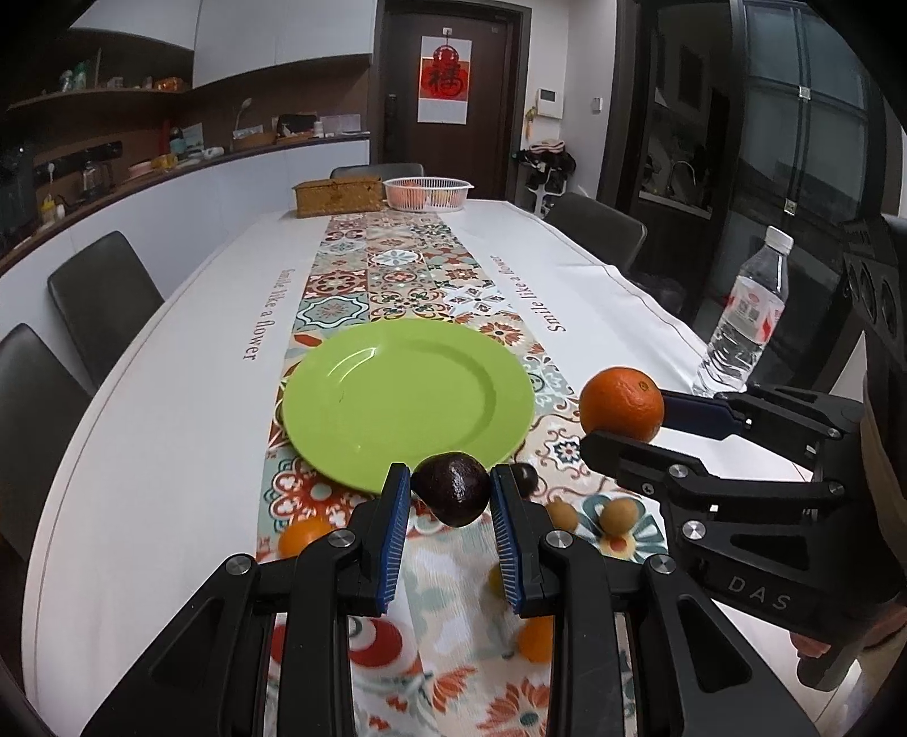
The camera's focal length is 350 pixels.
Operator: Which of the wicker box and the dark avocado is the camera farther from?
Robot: the wicker box
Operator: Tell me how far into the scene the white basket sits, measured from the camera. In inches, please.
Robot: 34.8 inches
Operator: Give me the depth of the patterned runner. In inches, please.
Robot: 21.4 inches
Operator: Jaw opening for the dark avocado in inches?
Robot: 1.0 inches
